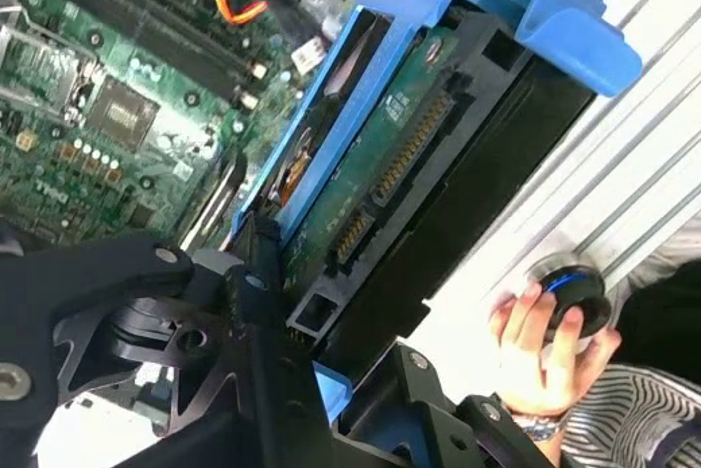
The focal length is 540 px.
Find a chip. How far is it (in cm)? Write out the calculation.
Position in the image: (123, 113)
Opposite edges: (96, 101), (148, 127)
Size in the image = sqrt((148 - 96)^2 + (127 - 101)^2) = 58 px
Actual size: about 4.0 cm
Distance = focal length * actual size / size in the image = 540 * 4.0 / 58 = 37.2 cm
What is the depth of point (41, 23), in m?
0.358
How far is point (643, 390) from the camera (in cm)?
69.2
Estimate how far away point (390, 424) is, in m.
0.110
